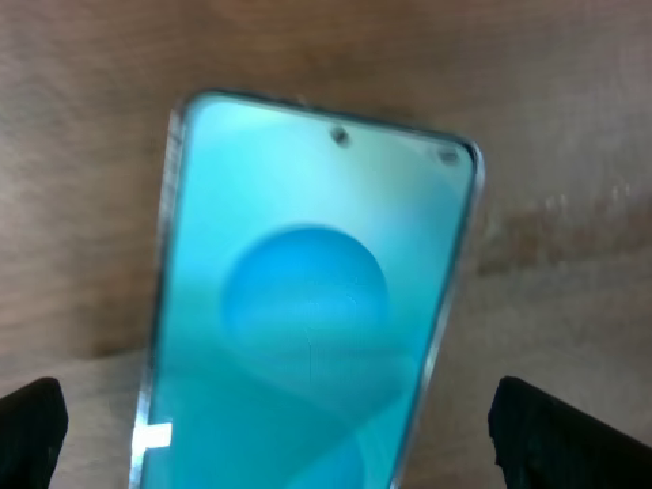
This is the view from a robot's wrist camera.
Q: What left/right and up/down correction puts the phone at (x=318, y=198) dead ahead of the jaws? Tell me briefly.
A: Jog 0.4 inches right and 1.4 inches up.
Q: What is the depth value of the phone? Tell me briefly.
A: Looks like 4.2 inches.
